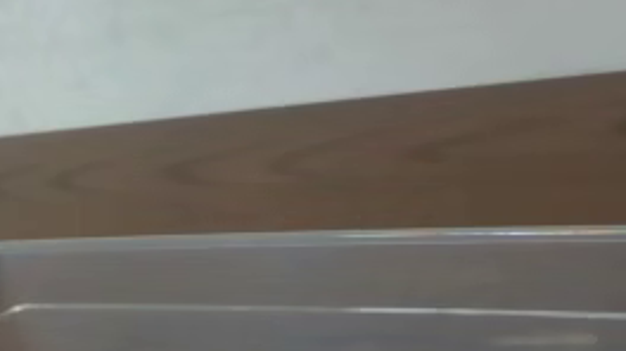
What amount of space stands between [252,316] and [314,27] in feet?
1.248

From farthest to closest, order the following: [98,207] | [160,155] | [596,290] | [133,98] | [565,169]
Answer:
[133,98] > [160,155] > [98,207] > [565,169] > [596,290]

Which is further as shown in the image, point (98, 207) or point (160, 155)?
point (160, 155)

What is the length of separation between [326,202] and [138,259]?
0.224 m

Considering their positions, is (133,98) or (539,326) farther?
(133,98)

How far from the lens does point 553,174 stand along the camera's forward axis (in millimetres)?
474

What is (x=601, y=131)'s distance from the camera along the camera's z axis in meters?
0.506

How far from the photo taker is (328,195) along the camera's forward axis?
1.685ft

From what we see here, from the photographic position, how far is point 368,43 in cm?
62.3

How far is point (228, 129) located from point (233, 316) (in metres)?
0.373

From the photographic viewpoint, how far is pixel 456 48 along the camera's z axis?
607 mm

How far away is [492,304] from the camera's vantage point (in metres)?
0.256

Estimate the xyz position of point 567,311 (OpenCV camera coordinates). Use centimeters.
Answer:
(8.1, 4.4, 24.8)

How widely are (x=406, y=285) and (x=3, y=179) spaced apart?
51.5cm

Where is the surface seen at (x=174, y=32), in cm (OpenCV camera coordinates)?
(-12.1, -12.4, 66.7)

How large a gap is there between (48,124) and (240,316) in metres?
0.533

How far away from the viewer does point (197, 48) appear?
0.669 meters

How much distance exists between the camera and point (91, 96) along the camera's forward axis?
0.726m

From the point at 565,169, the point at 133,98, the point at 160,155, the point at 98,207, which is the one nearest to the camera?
the point at 565,169

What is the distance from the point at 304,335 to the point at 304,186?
25.0 centimetres

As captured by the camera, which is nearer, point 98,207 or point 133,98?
point 98,207

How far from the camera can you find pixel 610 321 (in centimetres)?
24.4

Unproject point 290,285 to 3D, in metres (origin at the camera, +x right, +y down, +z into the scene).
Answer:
(-0.008, 0.040, 0.279)
